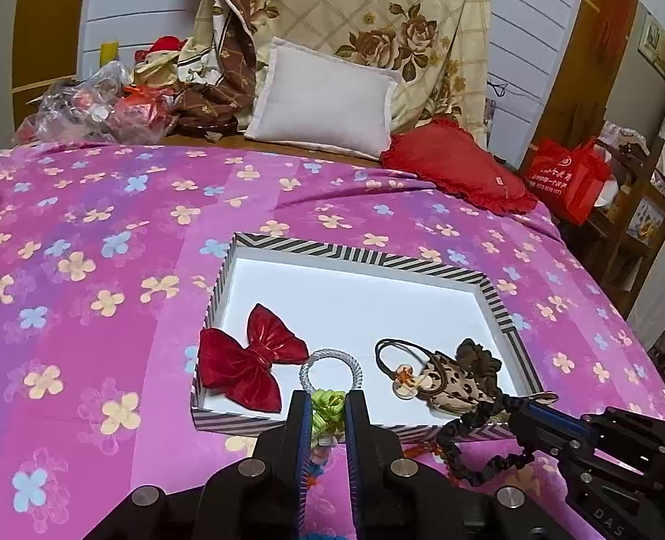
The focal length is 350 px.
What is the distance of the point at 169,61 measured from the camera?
31.28 inches

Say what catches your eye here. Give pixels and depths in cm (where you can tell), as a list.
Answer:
- red bag (572, 182): 100.4 cm
- red cushion (459, 171): 78.5 cm
- silver ring (330, 368)
- red bow (248, 365): 26.0 cm
- striped-rim white tray (494, 303): 39.8 cm
- green-topped beaded charm (327, 413): 11.8 cm

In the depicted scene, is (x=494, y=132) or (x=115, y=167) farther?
(x=494, y=132)

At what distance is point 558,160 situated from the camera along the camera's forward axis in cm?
111.5

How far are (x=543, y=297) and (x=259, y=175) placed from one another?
1.748 ft

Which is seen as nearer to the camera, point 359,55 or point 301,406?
point 301,406

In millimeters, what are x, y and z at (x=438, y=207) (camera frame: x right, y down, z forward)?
(216, -132, 680)

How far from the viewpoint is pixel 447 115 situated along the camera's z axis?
1.003 meters

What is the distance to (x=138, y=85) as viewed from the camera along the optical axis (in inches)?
30.52

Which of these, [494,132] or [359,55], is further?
[494,132]

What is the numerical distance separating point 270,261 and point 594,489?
374mm

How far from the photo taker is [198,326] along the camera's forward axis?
30.7cm

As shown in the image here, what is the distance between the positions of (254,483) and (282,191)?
0.490 m

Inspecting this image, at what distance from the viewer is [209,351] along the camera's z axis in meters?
0.241

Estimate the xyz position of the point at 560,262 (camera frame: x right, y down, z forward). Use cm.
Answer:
(50.7, -3.2, 65.3)

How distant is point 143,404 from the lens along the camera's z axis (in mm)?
231

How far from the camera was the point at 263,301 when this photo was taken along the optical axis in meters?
0.350

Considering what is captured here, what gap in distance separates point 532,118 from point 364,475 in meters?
1.503
